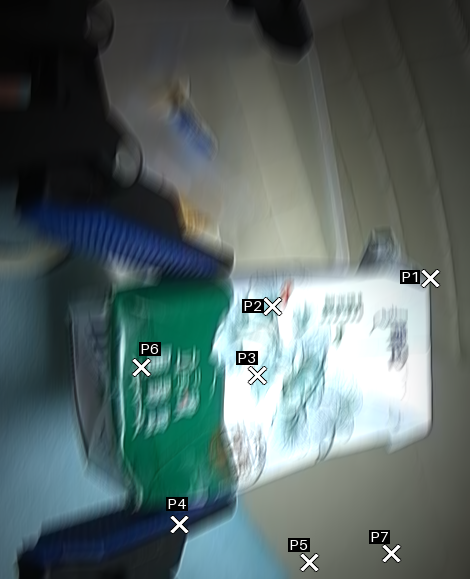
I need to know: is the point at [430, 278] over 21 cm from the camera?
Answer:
yes
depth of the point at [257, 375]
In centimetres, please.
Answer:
11.5
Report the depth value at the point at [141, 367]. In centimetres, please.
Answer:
9.6
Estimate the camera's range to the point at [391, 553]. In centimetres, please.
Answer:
145.9
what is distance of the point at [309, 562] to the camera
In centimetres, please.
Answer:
126.5
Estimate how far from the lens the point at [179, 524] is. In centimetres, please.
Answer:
9.3
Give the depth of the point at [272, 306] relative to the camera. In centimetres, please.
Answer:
11.7
